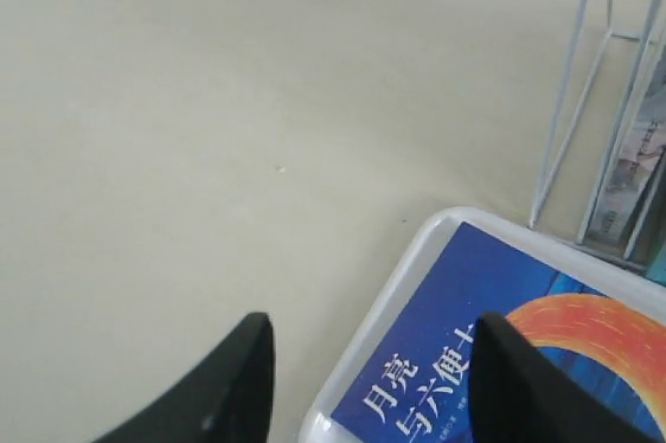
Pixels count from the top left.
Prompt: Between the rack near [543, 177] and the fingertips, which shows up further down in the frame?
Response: The fingertips are further down in the frame.

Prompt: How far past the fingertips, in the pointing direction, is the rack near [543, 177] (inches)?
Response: 11.1 inches or so.

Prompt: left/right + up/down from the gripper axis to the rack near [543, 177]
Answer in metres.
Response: It's 0.119 metres to the right and 0.055 metres down.

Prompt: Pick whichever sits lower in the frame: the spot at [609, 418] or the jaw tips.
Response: In the frame, the spot at [609, 418] appears lower than the jaw tips.

